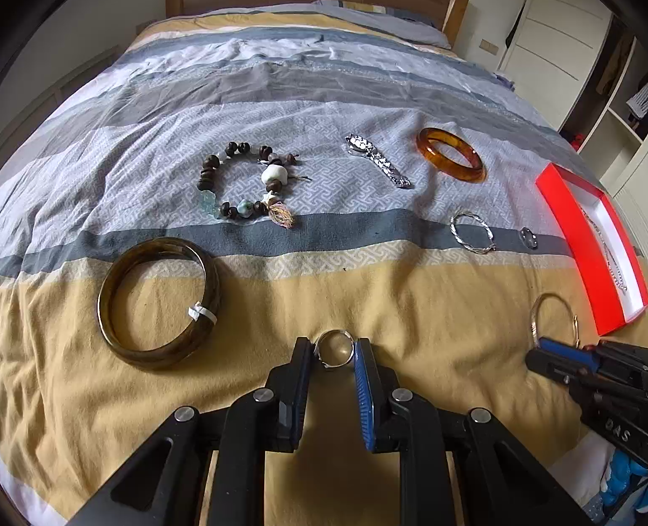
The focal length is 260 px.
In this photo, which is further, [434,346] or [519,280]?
[519,280]

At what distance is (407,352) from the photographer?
0.360 ft

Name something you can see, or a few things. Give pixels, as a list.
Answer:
- small silver ring (334, 351)
- red box (579, 254)

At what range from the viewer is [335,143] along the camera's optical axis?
0.203m

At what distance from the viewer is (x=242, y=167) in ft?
0.561

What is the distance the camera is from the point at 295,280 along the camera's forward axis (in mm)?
132

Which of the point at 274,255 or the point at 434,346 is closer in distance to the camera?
the point at 434,346

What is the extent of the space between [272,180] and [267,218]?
29 mm

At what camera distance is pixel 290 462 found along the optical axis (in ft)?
0.265

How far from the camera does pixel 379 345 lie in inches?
4.36

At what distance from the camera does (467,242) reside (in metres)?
0.164

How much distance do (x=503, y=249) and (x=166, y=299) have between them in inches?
8.98

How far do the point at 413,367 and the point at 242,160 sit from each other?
0.569 feet

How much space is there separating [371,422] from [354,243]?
0.325ft

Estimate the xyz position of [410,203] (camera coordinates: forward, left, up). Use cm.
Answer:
(17.0, -6.0, 4.2)

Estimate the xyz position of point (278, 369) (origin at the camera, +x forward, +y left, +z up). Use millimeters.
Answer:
(92, 18, -40)

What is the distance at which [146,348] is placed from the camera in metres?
0.100
